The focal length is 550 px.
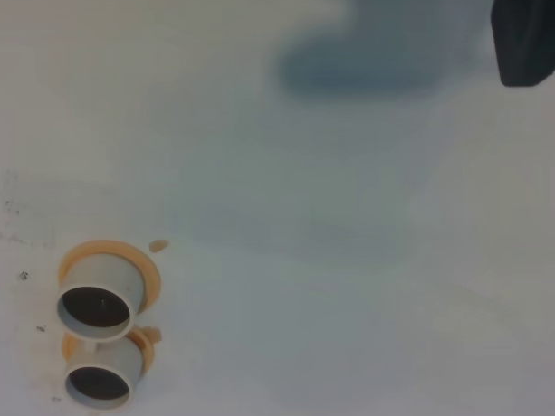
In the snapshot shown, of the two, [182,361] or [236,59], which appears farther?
[182,361]

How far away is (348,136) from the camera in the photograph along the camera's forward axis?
28.4 cm

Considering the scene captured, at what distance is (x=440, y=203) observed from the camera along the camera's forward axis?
295 millimetres

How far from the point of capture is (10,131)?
0.980ft

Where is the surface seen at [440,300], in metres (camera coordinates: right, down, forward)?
(0.097, 0.055, 0.327)

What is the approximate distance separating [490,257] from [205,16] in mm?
199

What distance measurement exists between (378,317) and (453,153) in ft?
0.38

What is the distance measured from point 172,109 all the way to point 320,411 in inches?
8.89

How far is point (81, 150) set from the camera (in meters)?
0.31

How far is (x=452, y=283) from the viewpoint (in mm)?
320

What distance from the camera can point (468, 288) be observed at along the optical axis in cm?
32.0

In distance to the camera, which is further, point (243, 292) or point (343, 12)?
point (243, 292)

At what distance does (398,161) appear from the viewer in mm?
287

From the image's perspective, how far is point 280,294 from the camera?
1.118 ft

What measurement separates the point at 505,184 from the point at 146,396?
27.8 centimetres

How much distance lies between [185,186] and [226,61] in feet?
0.26

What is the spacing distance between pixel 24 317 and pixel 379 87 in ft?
0.89

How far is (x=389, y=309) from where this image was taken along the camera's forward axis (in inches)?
13.12

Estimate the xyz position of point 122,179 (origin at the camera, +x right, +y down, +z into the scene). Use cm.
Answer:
(-8.8, -1.6, 31.6)

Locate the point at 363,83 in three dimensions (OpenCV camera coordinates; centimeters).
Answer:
(4.2, -6.1, 27.1)
